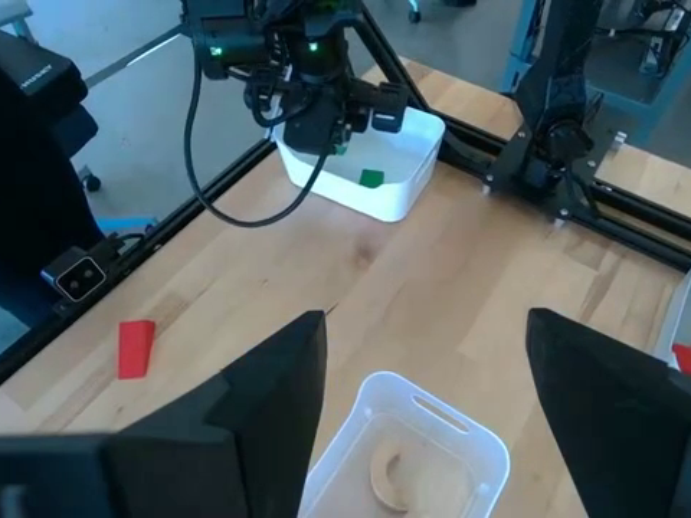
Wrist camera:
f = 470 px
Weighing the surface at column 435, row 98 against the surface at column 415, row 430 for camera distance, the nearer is the surface at column 415, row 430.
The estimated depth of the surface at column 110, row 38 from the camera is 241.6 centimetres.
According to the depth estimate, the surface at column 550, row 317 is 9.7 centimetres from the camera.
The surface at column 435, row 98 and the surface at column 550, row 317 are 72.2 centimetres apart.
